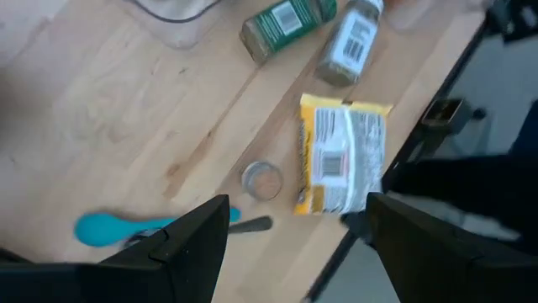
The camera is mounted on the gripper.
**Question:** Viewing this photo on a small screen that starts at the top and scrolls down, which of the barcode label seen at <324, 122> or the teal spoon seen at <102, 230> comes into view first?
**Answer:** The barcode label.

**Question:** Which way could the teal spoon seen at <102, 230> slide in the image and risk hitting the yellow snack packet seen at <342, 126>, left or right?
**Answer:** Right.

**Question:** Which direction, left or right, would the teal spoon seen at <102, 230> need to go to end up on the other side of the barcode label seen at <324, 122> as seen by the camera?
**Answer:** Right.

